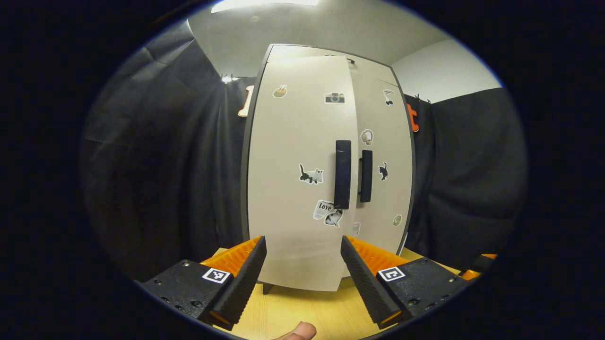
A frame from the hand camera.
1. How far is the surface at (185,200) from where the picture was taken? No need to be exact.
59cm.
